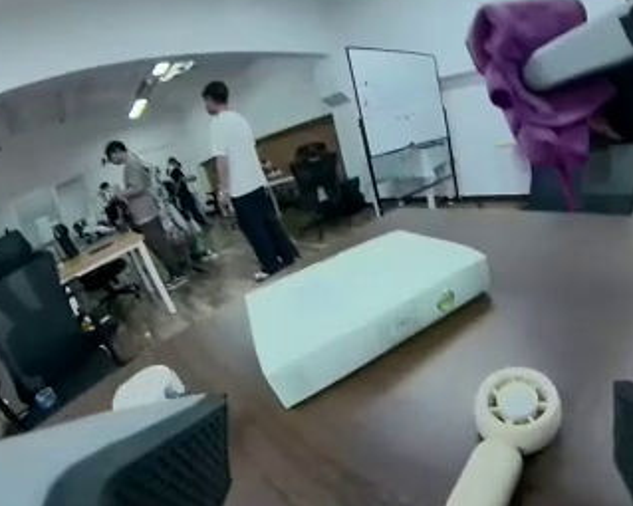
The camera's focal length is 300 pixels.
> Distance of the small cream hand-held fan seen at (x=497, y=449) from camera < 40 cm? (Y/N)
Y
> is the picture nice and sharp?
not really, it's a bit soft and blurry, especially in the background.
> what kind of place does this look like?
it looks like an office or workshop space with white walls.
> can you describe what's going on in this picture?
a dark brown table has a pale flat box and a cream hand-held fan on it, and a purple cloth is held up in a gripper at the upper right. behind the table, a few people are standing around in a room with desks, office chairs and a whiteboard on a stand.
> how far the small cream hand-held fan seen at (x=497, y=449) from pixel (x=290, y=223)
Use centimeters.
approximately 442.0 cm
